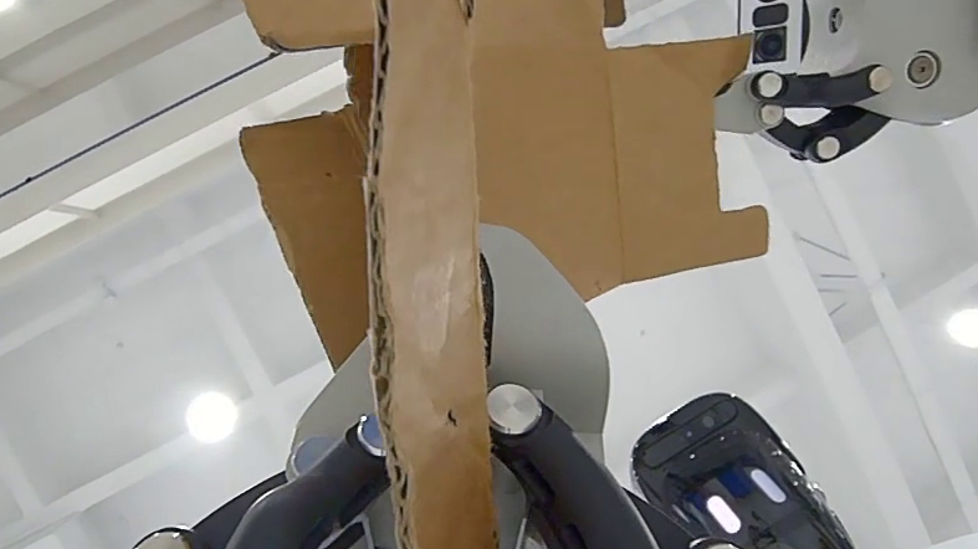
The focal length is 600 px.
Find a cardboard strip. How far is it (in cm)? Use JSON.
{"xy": [434, 270], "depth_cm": 8.0}
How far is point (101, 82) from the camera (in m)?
3.52
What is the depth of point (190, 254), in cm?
389.8
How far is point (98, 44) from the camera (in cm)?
334.9
